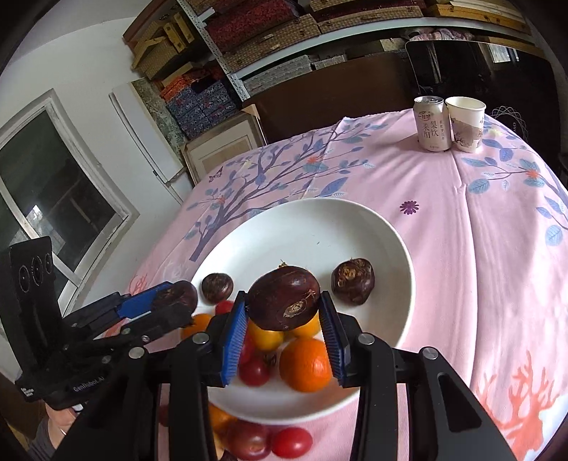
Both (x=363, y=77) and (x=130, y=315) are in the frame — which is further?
(x=363, y=77)

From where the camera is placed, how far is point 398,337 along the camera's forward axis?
0.126 meters

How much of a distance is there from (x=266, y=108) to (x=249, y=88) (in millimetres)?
176

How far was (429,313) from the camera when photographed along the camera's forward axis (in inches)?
5.91

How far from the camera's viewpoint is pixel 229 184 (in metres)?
0.556

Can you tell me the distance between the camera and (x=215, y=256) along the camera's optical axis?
0.291 meters

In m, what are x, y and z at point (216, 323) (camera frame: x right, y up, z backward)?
(-0.031, -0.042, -0.090)

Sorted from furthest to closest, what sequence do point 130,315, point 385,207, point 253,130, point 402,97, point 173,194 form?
point 173,194 > point 253,130 > point 402,97 > point 385,207 > point 130,315

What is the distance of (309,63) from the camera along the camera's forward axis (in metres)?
0.908

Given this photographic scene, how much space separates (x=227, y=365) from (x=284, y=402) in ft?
0.379

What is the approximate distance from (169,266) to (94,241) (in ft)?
3.591

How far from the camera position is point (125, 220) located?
1.169 meters

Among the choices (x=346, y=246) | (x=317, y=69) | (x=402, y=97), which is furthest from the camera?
(x=317, y=69)

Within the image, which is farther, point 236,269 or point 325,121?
point 325,121

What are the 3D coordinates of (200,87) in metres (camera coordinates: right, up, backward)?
(-0.588, 1.018, -1.237)

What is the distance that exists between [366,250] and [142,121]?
5.271 ft

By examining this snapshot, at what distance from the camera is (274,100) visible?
3.482ft

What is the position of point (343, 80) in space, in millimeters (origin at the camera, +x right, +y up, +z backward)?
(289, 737, -869)

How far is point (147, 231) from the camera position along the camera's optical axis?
47.99 inches

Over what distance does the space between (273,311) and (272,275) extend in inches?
0.75

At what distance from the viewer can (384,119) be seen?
1.474 feet

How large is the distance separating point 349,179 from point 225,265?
234 millimetres

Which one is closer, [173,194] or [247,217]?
[247,217]
